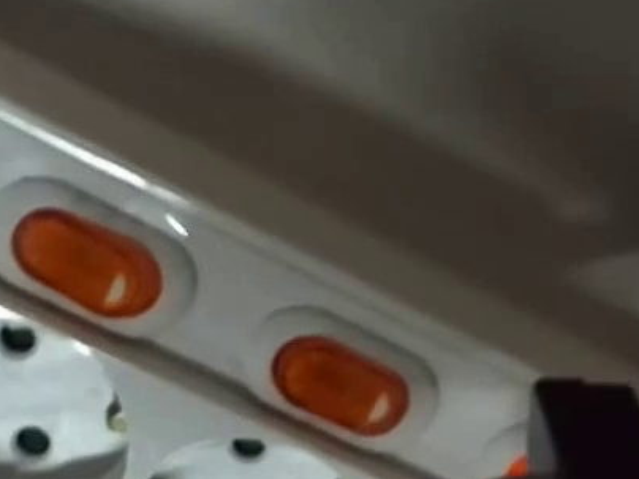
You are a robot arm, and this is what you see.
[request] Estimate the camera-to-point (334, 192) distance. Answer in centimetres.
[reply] Roughly 20.5 cm.
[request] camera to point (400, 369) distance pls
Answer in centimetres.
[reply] Roughly 18.1 cm.
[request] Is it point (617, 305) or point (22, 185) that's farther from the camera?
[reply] Point (617, 305).
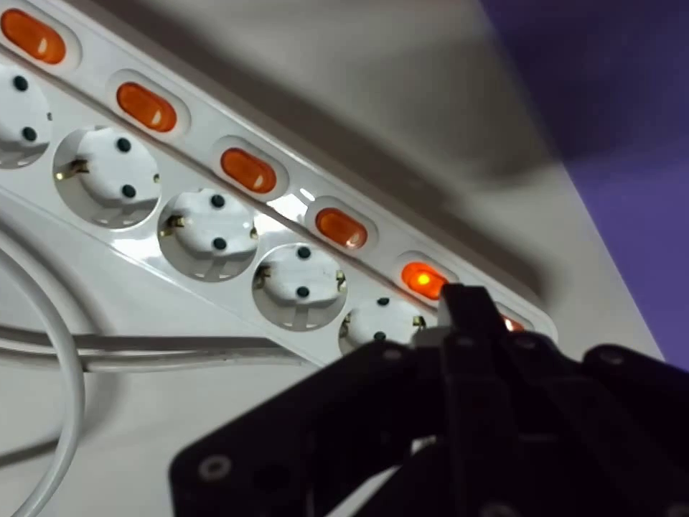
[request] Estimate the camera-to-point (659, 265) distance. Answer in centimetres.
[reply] Roughly 25.4 cm.
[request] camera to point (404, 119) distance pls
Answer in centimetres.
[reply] Roughly 23.0 cm.
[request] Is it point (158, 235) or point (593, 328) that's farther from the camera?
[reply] Point (593, 328).
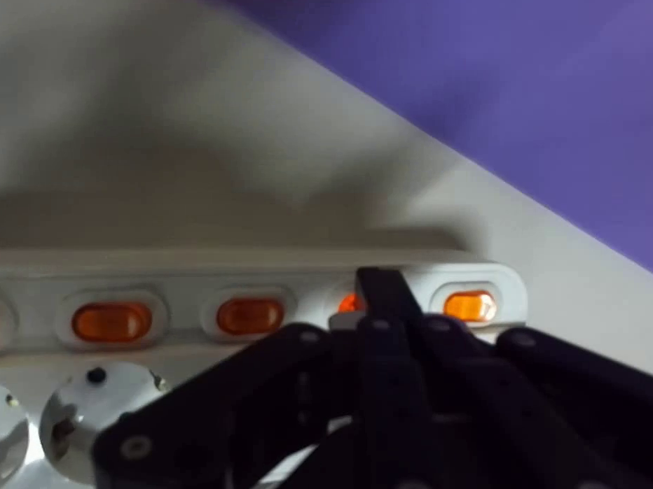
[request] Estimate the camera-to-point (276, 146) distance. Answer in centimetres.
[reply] Roughly 19.4 cm.
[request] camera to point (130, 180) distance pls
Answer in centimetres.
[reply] Roughly 17.5 cm.
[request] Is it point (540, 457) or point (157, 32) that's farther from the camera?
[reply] Point (157, 32).
